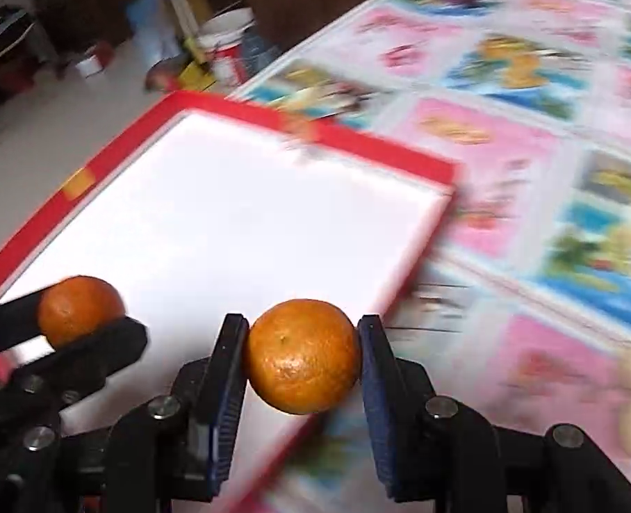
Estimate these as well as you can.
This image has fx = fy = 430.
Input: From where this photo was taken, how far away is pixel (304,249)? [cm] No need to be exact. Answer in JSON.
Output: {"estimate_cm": 25}
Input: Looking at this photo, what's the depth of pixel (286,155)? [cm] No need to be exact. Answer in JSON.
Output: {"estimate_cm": 31}
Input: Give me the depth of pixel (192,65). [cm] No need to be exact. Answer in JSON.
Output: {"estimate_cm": 205}
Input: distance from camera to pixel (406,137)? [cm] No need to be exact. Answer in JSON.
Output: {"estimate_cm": 30}
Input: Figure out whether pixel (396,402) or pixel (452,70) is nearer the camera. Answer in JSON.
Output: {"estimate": "pixel (396,402)"}
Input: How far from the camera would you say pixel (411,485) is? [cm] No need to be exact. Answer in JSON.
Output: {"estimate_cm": 7}
